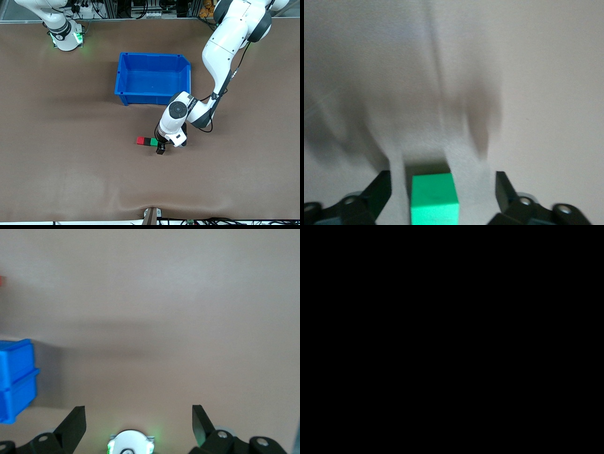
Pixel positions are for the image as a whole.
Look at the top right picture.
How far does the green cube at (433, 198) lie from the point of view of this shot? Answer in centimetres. 13.3 cm
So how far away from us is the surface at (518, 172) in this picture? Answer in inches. 7.1 in
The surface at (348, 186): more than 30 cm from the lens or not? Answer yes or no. no
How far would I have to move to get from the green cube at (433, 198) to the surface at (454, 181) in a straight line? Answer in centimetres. 3.9 cm
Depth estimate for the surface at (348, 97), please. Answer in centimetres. 13.1 cm
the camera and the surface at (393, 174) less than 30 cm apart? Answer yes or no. yes
